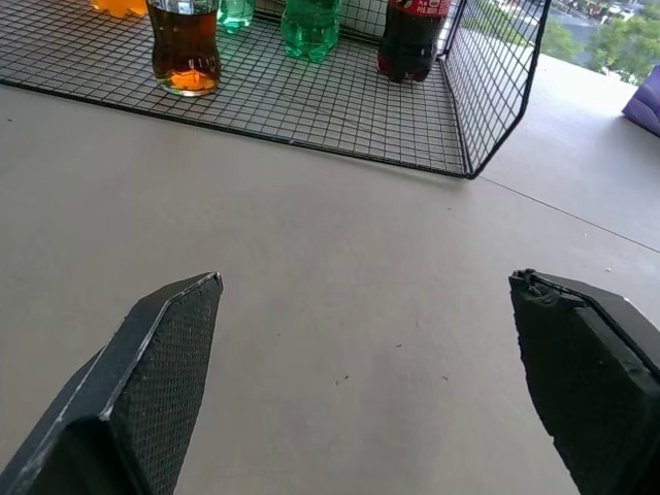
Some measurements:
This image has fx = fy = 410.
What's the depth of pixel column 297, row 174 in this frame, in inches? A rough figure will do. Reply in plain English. Measured from the camera, pixel column 297, row 174 is 11 inches away.
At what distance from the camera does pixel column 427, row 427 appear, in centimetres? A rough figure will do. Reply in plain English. The camera sees pixel column 427, row 427 at a depth of 17 centimetres.
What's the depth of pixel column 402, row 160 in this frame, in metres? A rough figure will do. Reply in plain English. Pixel column 402, row 160 is at a depth of 0.32 metres.
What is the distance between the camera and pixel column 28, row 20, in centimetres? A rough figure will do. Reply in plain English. The camera is separated from pixel column 28, row 20 by 37 centimetres.
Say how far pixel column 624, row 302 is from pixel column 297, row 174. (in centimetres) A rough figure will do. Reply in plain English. The Euclidean distance from pixel column 624, row 302 to pixel column 297, row 174 measures 23 centimetres.
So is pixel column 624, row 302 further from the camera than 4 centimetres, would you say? Yes
